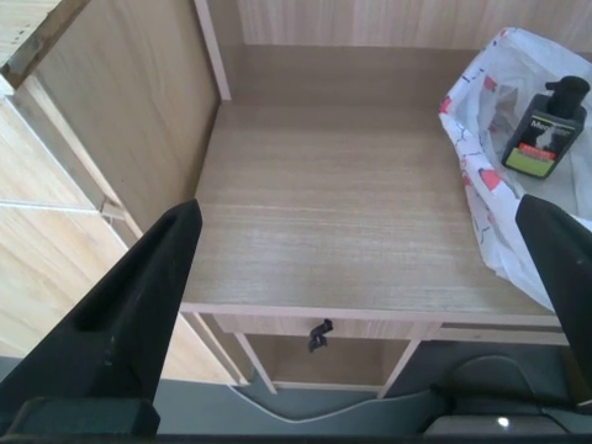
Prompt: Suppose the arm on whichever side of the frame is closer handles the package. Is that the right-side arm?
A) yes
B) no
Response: A) yes

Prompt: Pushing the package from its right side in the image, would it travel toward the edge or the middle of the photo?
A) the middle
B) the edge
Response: A) the middle

